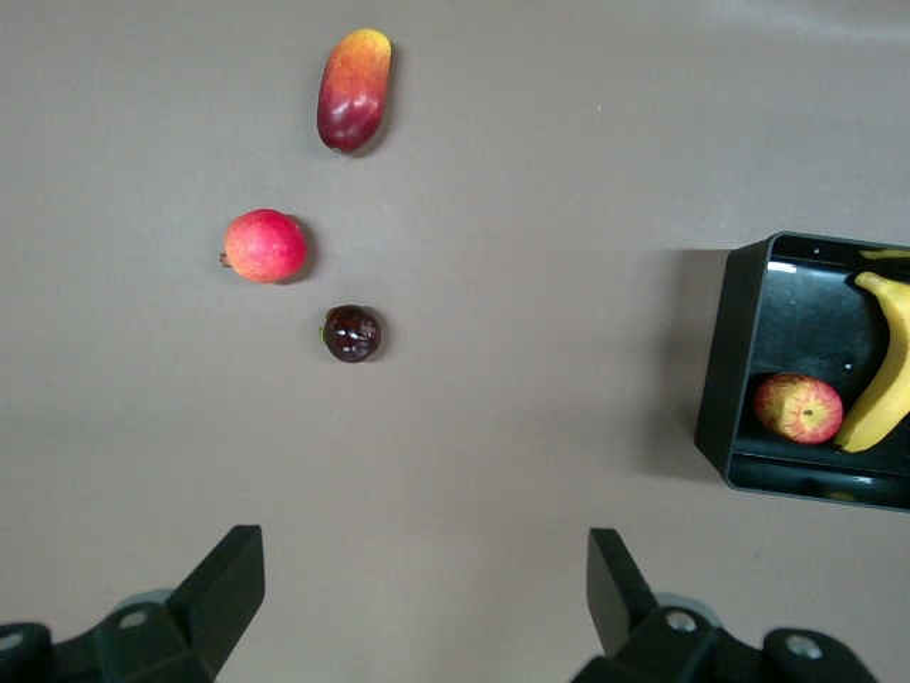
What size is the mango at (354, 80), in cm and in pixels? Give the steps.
True size ≈ 11.9 cm
Opposite edges: (345, 152), (361, 29)
Size in pixels = √((361 - 345)² + (152 - 29)²) = 124 px
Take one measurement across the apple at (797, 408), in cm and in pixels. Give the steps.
True size ≈ 6.4 cm
Opposite edges: (784, 435), (813, 377)
Size in pixels = √((813 - 784)² + (435 - 377)²) = 65 px
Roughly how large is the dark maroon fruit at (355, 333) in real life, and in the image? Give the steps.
True size ≈ 6.0 cm
Opposite edges: (322, 333), (380, 333)
Size in pixels = 380 - 322 = 58 px
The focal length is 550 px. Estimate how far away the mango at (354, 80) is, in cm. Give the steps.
Depth = focal length · true size / size in pixels = 550 · 11.9 / 124 = 52.8 cm
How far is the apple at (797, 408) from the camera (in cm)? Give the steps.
Depth = focal length · true size / size in pixels = 550 · 6.4 / 65 = 54.2 cm
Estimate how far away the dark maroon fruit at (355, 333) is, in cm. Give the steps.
Depth = focal length · true size / size in pixels = 550 · 6.0 / 58 = 56.9 cm
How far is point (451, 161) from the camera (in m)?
0.588
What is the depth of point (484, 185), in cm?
59.0
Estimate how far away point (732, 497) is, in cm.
61.9
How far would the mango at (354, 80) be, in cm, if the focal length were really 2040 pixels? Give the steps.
Depth = focal length · true size / size in pixels = 2040 · 11.9 / 124 = 195.8 cm
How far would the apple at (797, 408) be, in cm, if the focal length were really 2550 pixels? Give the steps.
Depth = focal length · true size / size in pixels = 2550 · 6.4 / 65 = 251.1 cm
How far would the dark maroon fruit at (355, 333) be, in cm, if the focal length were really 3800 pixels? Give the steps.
Depth = focal length · true size / size in pixels = 3800 · 6.0 / 58 = 393.1 cm
